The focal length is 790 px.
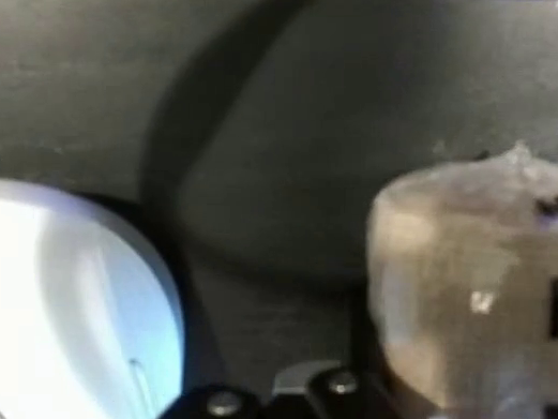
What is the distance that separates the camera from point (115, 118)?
0.534 feet

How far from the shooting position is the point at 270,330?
6.70 inches

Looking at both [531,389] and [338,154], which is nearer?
[531,389]

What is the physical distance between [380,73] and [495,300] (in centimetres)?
5.8

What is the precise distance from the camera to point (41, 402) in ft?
0.457

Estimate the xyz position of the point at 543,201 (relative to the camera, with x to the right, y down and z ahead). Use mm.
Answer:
(43, -1, 125)

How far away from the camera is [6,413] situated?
139 millimetres

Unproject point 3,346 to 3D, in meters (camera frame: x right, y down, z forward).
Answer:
(-0.047, 0.024, 0.138)

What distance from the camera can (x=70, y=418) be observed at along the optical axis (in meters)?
0.140

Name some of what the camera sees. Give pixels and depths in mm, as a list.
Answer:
- round package (506, 277): 119 mm

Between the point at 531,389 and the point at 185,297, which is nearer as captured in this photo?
the point at 531,389

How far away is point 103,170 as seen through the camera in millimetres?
165

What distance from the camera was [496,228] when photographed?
120 millimetres

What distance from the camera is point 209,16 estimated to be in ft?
0.518

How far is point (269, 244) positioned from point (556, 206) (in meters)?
0.064

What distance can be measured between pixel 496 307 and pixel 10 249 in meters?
0.083

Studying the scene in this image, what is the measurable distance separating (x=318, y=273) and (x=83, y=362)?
0.052 meters

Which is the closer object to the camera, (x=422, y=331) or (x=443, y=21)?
(x=422, y=331)
